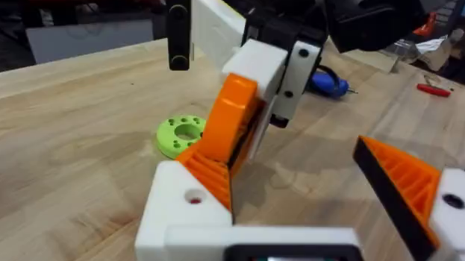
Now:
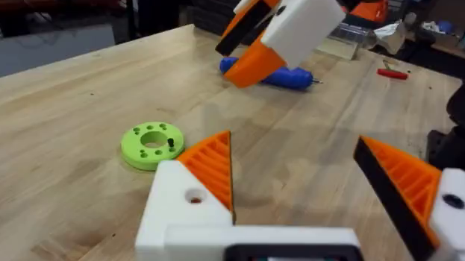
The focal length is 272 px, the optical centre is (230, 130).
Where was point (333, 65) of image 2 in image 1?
[370, 76]
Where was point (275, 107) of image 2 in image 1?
[306, 113]
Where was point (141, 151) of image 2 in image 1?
[174, 142]
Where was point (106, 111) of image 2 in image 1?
[144, 101]
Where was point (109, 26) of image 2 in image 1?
[149, 22]
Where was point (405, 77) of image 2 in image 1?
[447, 94]
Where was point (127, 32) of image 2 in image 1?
[165, 28]
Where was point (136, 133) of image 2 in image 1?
[171, 124]
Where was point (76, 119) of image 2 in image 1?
[116, 106]
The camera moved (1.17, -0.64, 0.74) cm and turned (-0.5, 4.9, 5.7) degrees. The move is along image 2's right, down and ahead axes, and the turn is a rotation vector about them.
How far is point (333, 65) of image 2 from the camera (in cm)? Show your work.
Same point in image 1: (370, 76)
Lens distortion: small
Without the rotation = (370, 76) rotated by (0.5, -4.9, -5.7) degrees = (336, 64)
Parallax in x = 336 - 333 = 3 px, too small to triangulate
Depth ≈ 76.6 cm
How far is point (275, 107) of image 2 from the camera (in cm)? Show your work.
Same point in image 1: (306, 113)
Lens distortion: small
Without the rotation = (306, 113) rotated by (0.5, -4.9, -5.7) degrees = (279, 105)
Parallax in x = 279 - 275 = 4 px, too small to triangulate
Depth ≈ 54.4 cm
